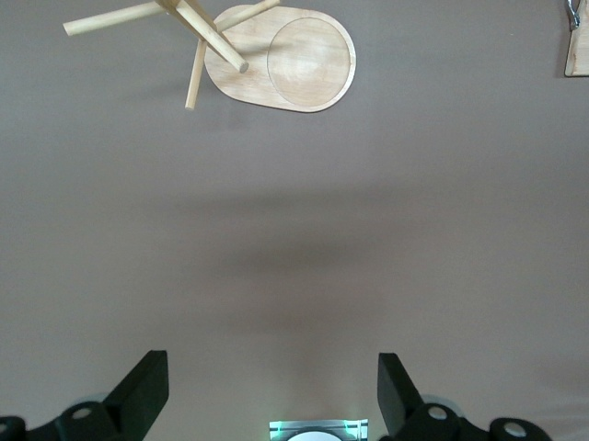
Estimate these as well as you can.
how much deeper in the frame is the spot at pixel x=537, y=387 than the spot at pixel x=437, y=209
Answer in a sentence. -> From the viewpoint, the spot at pixel x=537, y=387 is farther than the spot at pixel x=437, y=209 by approximately 95 millimeters.
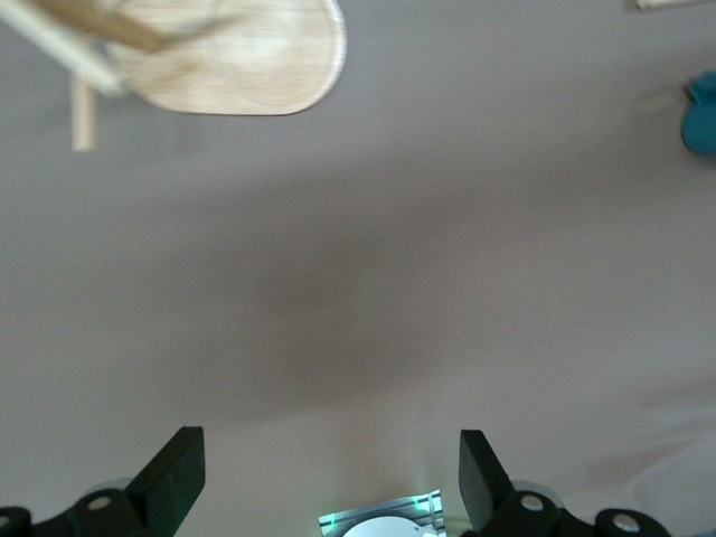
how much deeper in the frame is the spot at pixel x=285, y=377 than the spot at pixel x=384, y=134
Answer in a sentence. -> From the viewpoint, the spot at pixel x=285, y=377 is farther than the spot at pixel x=384, y=134 by approximately 96 millimeters.
